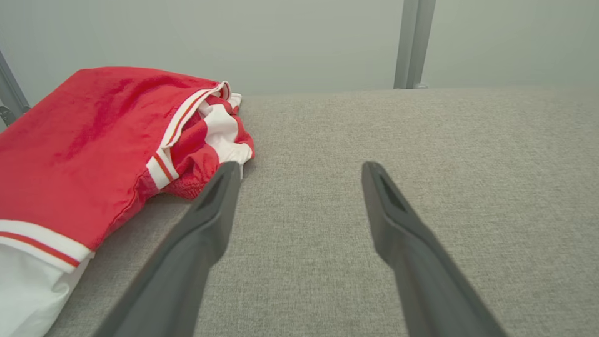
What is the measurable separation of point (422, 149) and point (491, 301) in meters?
0.145

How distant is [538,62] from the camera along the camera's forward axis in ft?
2.418

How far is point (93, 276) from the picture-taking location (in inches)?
7.90

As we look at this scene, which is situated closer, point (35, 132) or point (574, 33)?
point (35, 132)

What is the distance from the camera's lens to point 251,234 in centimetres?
22.2

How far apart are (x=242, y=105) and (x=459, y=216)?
0.279 metres

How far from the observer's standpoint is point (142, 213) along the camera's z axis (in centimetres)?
24.2

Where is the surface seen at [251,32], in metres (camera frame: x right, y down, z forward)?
(-0.103, -0.290, 0.638)

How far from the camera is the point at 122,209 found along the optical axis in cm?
19.3

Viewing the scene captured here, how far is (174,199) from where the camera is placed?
0.253 metres

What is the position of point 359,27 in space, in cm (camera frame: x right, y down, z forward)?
(12.9, -30.4, 65.3)

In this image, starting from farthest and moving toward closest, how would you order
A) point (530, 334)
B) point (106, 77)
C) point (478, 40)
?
point (478, 40) > point (106, 77) > point (530, 334)

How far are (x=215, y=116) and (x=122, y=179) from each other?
3.79 inches

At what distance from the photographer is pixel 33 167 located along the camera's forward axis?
229 millimetres

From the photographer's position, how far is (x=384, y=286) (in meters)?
0.188

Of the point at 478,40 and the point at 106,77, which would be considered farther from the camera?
the point at 478,40

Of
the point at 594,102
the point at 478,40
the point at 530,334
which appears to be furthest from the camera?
the point at 478,40

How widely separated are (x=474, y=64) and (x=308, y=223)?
2.345ft

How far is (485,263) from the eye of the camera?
0.195 m

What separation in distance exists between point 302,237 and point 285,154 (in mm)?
101

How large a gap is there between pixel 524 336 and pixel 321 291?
0.358 ft

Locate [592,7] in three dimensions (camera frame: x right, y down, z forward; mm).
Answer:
(663, -363, 660)

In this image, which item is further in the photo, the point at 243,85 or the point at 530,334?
the point at 243,85
